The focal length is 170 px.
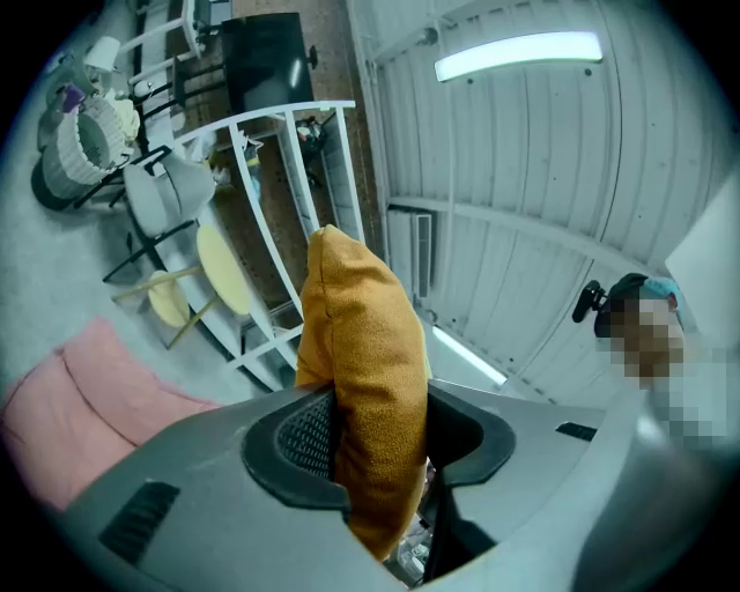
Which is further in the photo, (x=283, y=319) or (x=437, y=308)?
(x=437, y=308)

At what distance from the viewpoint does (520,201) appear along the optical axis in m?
1.183

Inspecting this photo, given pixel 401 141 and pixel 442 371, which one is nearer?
pixel 401 141

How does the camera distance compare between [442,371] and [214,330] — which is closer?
[214,330]

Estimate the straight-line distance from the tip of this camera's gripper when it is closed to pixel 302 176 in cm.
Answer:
159.0

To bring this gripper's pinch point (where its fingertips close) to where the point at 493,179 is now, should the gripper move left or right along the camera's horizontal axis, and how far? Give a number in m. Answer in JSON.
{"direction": "right", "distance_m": 1.099}

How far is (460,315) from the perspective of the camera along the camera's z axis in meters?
2.475

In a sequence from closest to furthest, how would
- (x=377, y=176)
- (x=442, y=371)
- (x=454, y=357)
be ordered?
(x=377, y=176), (x=454, y=357), (x=442, y=371)

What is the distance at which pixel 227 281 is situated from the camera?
0.831 m

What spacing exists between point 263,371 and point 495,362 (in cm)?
321.8

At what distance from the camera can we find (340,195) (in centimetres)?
174.7

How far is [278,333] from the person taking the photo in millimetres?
1814

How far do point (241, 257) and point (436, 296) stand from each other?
2792mm

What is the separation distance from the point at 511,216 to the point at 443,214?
920mm

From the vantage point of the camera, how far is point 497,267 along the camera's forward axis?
66.24 inches

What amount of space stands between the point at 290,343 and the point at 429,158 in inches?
123.70

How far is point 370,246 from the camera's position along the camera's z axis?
2649 millimetres

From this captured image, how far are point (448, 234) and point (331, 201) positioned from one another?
145.4 cm

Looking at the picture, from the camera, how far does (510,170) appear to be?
1.110 m

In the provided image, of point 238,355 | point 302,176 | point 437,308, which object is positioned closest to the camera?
point 302,176

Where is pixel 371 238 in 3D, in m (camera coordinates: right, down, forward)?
(-0.053, -0.865, 2.597)

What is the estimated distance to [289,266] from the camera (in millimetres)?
2088

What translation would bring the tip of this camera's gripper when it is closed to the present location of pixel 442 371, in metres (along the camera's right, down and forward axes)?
(1.497, 1.665, 3.516)

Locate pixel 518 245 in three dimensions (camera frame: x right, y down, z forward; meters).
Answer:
(1.383, -0.482, 1.386)

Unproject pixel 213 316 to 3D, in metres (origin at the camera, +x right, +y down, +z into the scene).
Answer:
(-1.623, 0.209, 1.388)

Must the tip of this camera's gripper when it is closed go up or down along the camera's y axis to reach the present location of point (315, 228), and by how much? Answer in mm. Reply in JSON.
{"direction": "up", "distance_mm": 652}

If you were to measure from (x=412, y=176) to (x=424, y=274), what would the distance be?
4.487ft
